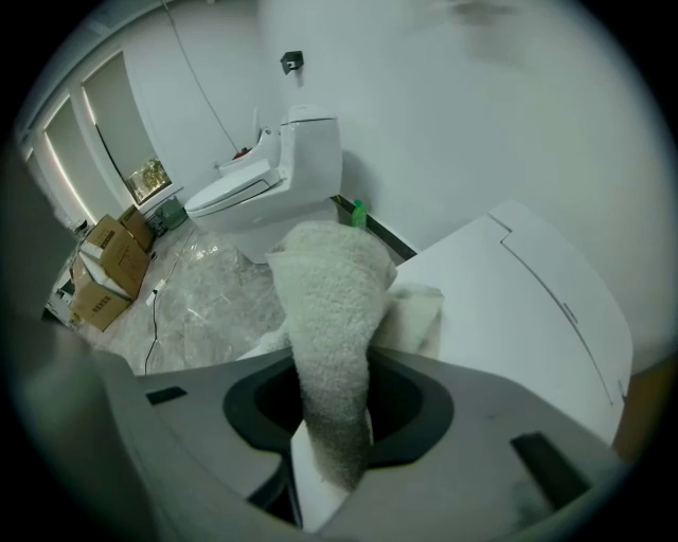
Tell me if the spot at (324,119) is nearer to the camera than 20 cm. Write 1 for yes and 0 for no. 0
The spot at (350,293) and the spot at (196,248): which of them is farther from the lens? spot at (196,248)
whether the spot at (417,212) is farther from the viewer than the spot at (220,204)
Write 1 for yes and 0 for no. 1
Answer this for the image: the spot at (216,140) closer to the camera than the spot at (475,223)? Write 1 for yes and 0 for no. 0
